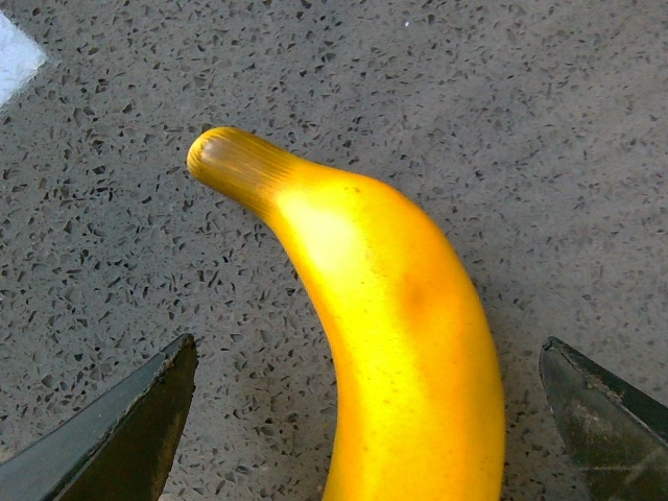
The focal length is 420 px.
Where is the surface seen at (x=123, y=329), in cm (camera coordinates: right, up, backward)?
(-5.6, -2.0, -11.1)

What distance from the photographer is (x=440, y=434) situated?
0.291 ft

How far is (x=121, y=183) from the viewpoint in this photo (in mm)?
113

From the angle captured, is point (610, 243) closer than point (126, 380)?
No

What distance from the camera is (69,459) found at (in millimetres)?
61

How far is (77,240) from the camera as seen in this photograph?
110 millimetres

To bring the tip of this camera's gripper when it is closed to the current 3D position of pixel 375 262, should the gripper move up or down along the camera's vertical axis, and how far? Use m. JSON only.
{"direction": "up", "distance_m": 0.021}

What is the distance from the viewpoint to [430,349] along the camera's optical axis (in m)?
0.090

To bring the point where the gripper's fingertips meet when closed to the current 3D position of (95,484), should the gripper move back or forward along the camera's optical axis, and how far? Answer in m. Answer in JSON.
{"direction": "back", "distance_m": 0.037}

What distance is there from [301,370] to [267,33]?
99 millimetres

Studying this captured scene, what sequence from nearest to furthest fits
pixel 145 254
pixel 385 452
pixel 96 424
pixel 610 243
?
pixel 96 424, pixel 385 452, pixel 145 254, pixel 610 243

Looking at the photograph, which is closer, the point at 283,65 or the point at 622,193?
the point at 283,65

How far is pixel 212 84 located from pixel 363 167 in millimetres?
50

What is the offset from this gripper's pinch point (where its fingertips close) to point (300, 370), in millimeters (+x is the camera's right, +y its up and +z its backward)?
(-18, -10, -19)

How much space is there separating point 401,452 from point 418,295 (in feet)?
0.112

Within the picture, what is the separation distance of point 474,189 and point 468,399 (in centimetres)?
6.9

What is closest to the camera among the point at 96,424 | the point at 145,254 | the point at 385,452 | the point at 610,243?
the point at 96,424

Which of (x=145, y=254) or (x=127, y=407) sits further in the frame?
(x=145, y=254)

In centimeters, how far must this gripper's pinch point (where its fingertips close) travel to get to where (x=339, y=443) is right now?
2.5

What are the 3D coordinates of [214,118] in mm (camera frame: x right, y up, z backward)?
(-34, 39, -118)

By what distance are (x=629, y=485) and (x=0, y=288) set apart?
0.146m

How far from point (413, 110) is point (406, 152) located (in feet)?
0.046

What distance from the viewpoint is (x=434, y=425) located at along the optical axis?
8.9cm

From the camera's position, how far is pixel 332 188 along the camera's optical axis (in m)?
0.100

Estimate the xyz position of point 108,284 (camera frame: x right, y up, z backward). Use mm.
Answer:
(-61, -8, -111)

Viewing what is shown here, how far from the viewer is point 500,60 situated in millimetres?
137

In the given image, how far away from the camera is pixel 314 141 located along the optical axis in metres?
0.123
